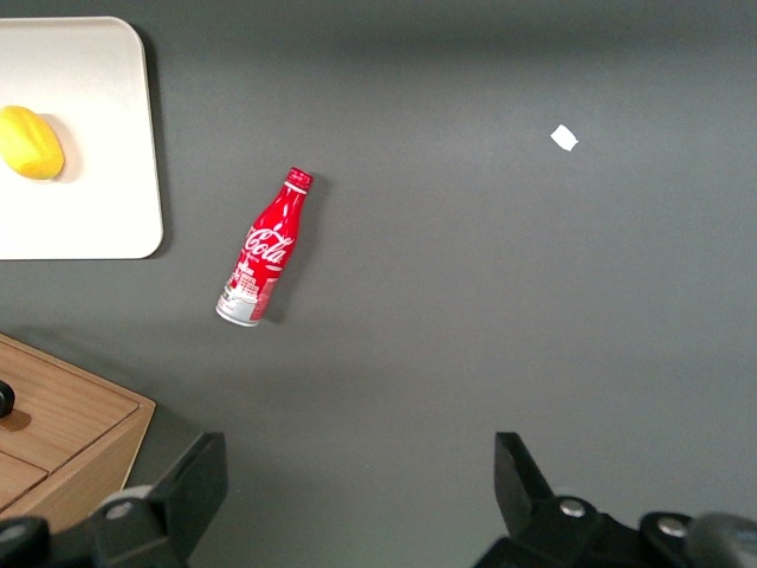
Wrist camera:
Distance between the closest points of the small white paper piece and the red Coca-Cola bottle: 0.28m
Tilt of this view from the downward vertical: 10°
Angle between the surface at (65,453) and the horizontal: 90°
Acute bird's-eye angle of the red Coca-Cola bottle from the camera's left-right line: 63°
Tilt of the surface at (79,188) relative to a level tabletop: 0°
